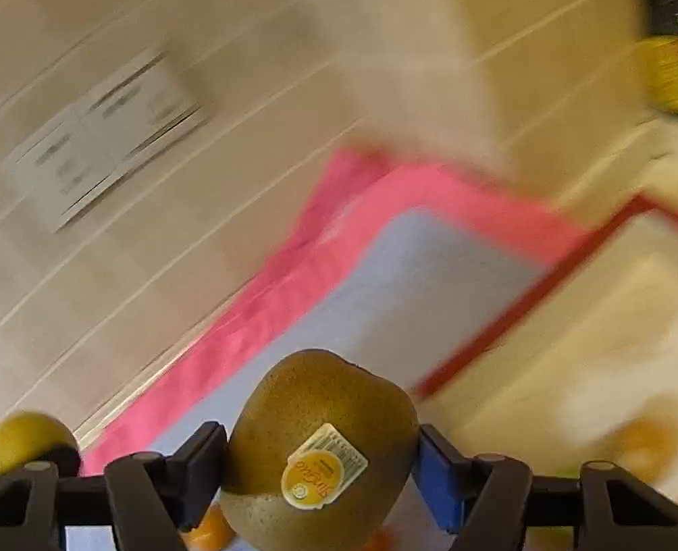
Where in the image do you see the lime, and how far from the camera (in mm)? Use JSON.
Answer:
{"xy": [27, 441], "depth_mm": 173}

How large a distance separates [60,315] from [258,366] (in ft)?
0.648

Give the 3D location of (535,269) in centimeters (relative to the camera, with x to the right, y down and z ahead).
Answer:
(15.6, -0.6, 37.9)

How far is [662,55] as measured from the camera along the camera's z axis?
1.325ft

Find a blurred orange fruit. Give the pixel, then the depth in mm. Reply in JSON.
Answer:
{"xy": [643, 446], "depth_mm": 232}

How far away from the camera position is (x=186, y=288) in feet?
1.588

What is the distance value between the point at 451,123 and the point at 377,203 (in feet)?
0.392

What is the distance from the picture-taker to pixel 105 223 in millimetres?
418

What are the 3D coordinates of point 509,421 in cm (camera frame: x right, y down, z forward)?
(11.8, 9.8, 32.1)

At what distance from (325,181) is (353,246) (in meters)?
0.076

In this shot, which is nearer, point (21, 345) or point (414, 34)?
point (414, 34)

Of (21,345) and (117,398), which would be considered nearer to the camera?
(21,345)

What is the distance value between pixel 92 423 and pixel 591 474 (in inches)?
20.28

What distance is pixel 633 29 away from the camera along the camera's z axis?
40.3 cm

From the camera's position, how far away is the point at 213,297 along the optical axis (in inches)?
19.79

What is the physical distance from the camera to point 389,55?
0.401 metres

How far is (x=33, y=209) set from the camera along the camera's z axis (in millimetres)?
372

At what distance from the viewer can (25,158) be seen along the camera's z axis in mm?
355

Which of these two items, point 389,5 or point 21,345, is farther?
point 21,345

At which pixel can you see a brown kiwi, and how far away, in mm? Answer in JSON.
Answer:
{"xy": [322, 456], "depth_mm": 113}
